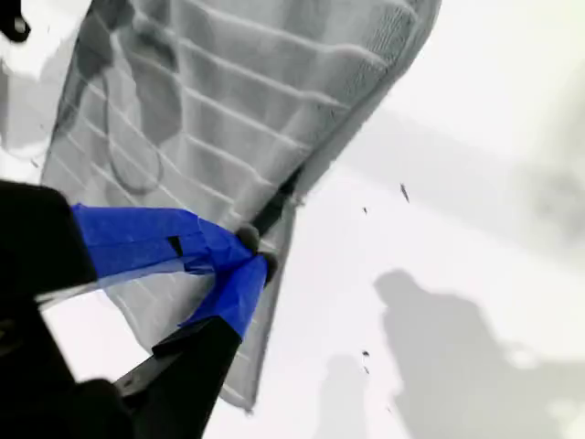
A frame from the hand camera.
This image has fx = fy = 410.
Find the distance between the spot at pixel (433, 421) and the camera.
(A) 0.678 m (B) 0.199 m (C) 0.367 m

B

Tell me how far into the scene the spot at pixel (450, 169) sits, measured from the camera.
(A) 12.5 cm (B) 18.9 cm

B

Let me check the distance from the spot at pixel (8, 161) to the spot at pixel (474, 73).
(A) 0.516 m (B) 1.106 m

A

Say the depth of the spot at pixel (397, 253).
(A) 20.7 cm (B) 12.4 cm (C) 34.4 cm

A

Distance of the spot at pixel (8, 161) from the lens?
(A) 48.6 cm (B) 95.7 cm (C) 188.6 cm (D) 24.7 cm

A

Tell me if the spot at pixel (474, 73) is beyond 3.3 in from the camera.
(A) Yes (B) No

A

